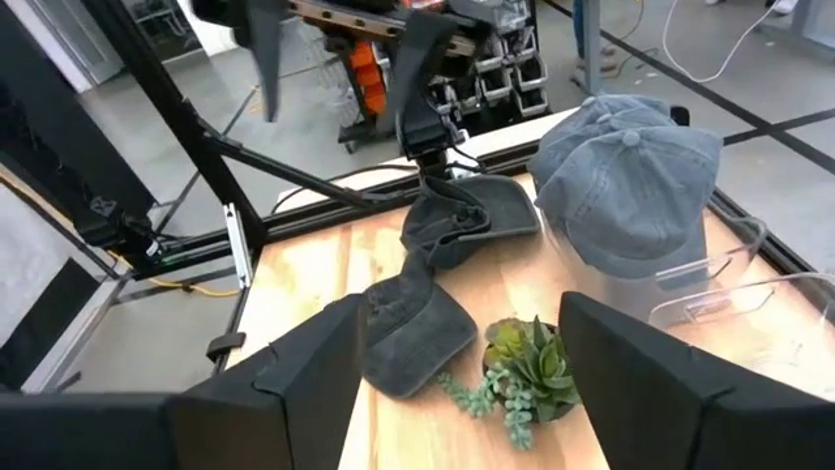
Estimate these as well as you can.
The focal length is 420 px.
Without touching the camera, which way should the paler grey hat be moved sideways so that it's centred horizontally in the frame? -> Left.
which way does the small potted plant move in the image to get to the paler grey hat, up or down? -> Up.
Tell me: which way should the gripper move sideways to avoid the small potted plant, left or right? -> Left.
